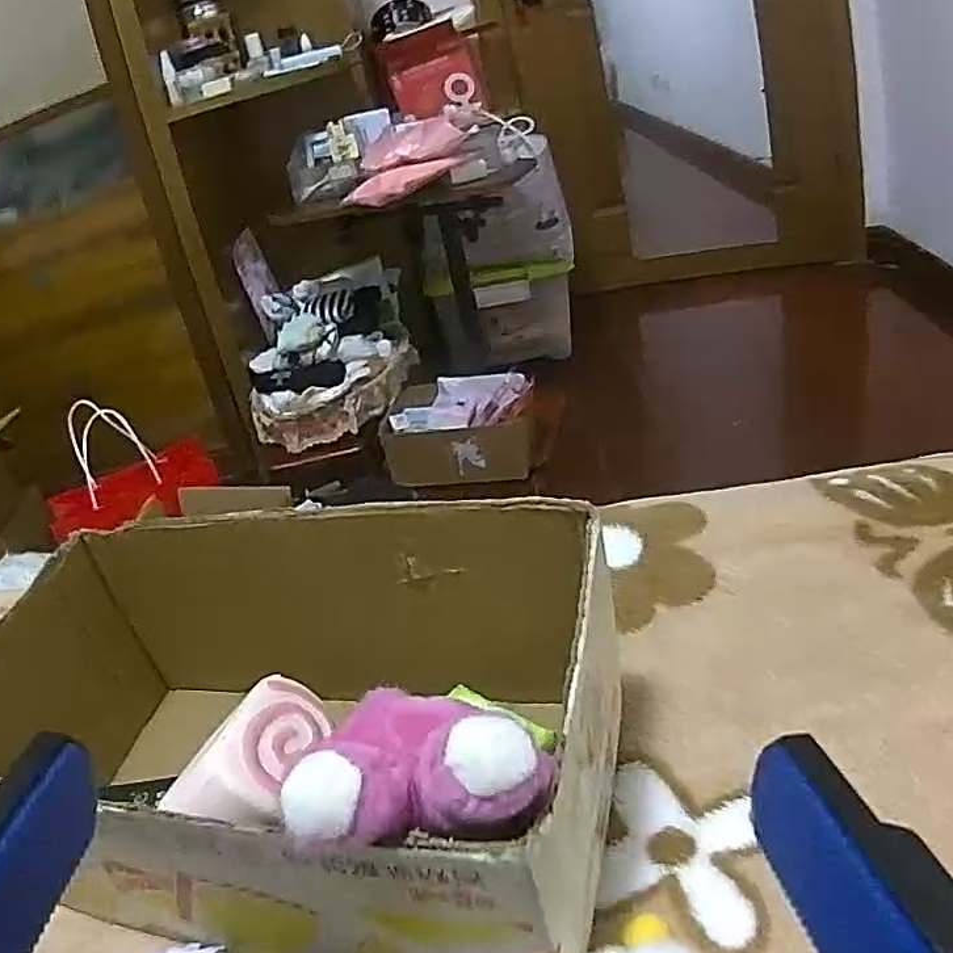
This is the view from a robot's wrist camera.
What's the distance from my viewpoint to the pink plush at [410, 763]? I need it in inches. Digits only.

7.5

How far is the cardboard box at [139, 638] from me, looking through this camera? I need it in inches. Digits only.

15.7

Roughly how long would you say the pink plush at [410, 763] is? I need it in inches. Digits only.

2.5

